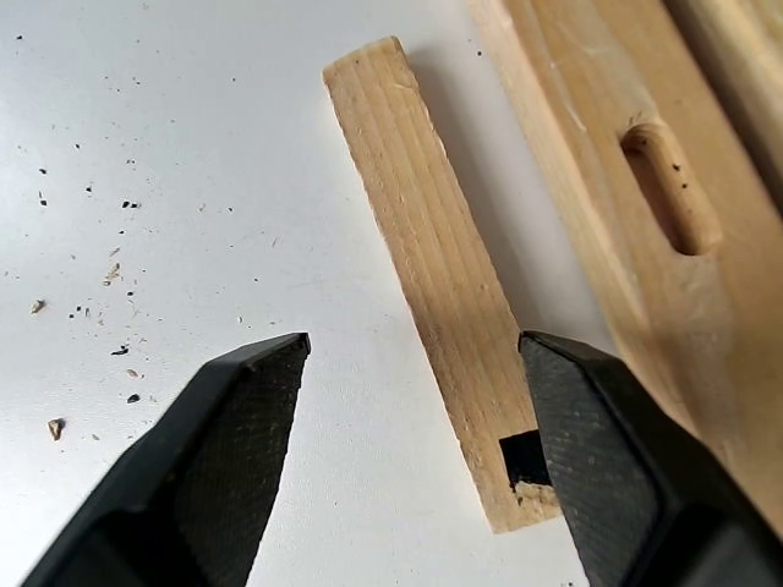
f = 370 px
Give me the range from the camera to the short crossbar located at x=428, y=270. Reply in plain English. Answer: In this image, the depth of the short crossbar located at x=428, y=270 is roughly 116mm.
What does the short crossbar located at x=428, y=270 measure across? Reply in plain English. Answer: Measured across, the short crossbar located at x=428, y=270 comes to 28mm.
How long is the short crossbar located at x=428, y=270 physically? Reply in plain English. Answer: Tip to tip, the short crossbar located at x=428, y=270 measures about 159mm.
